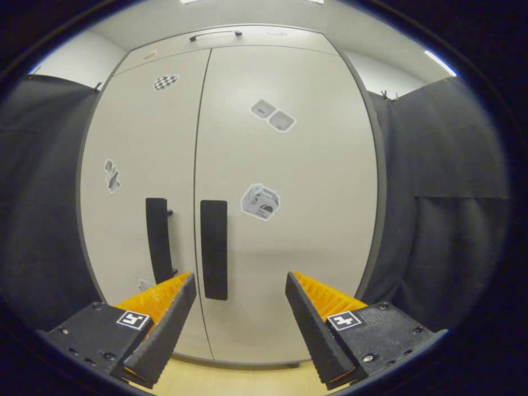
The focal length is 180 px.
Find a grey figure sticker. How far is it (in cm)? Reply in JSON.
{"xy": [259, 201], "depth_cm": 22.2}
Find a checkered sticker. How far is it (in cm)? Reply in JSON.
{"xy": [164, 82], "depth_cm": 22.0}
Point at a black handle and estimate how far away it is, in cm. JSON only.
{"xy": [214, 208], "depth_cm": 20.3}
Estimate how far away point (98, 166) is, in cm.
23.8
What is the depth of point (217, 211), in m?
0.202
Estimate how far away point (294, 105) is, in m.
0.205
